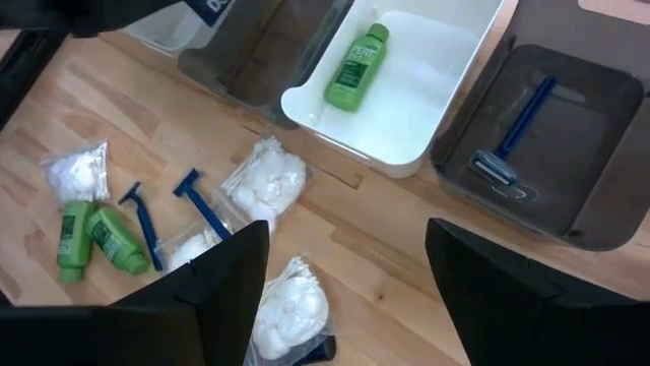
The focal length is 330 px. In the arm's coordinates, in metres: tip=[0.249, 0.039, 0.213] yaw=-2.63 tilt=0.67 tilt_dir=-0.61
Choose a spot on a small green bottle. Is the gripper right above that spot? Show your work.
Small green bottle: at (73, 255)
Going straight down, the gripper lands at: (412, 253)
Gap right in the image ≈ -0.400 m
Gap up in the image ≈ -0.004 m
Image right, in the arm's axes = (cos(yaw), sin(yaw)) = (cos(-2.63), sin(-2.63)) = (-0.872, -0.490)
Image up, in the arm's axes = (-sin(yaw), cos(yaw)) = (0.490, -0.872)
Move = gap right × image right + gap up × image up = -0.400 × (-0.872, -0.490) + (-0.004) × (0.490, -0.872) = (0.347, 0.199) m
Target = tip + move = (0.249, 0.039) + (0.347, 0.199) = (0.596, 0.238) m
Length of the move = √(0.347² + 0.199²) = 0.400 m
Lined up (within 0.02 m)? 0.400 ≥ 0.02, so no
